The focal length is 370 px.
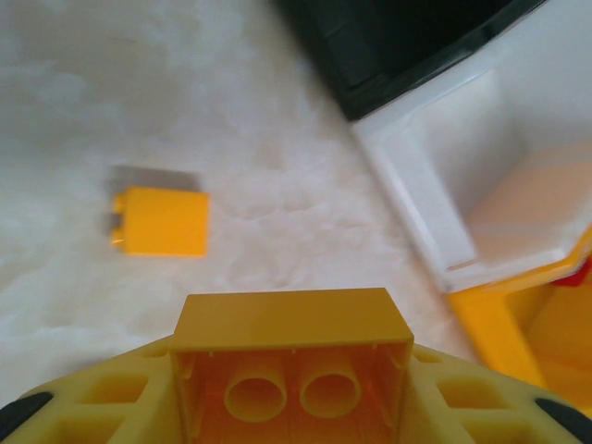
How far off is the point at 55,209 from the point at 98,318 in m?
0.054

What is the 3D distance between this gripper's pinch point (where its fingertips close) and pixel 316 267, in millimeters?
128

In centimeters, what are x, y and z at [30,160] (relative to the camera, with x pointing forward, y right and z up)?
(16.1, -11.6, 2.9)

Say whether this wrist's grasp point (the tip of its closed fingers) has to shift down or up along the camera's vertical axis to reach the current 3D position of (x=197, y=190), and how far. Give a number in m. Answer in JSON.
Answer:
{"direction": "up", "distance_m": 0.053}

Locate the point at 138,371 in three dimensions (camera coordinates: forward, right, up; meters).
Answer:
(0.072, -0.030, -0.029)

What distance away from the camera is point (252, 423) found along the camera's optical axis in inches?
3.15

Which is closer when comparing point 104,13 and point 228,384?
point 228,384

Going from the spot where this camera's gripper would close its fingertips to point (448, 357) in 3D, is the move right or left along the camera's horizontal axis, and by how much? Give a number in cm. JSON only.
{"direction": "right", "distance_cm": 3.4}

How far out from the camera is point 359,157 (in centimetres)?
23.6

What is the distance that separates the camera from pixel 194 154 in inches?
7.54

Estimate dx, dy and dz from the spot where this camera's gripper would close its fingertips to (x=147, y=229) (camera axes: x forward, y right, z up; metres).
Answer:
(0.072, -0.066, 0.032)

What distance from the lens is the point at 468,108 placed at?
28.1 centimetres

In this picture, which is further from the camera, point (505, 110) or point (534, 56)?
point (505, 110)

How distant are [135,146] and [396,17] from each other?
0.175 metres

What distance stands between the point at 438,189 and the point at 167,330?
16.5cm

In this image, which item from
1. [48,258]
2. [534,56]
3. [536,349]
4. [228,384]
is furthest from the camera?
[536,349]

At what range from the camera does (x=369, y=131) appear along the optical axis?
19.8 cm

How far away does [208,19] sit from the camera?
19.7cm

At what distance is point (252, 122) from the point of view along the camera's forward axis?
0.675 feet

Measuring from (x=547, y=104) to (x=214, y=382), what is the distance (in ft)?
1.021

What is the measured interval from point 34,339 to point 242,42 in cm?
18.3

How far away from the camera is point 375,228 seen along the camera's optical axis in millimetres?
241

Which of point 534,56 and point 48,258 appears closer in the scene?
point 48,258

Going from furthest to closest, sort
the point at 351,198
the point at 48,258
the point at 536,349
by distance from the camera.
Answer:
the point at 536,349
the point at 351,198
the point at 48,258

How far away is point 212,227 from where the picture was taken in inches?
7.66

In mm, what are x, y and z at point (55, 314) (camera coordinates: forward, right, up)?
(163, -106, -40)

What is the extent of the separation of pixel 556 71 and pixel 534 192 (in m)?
0.087
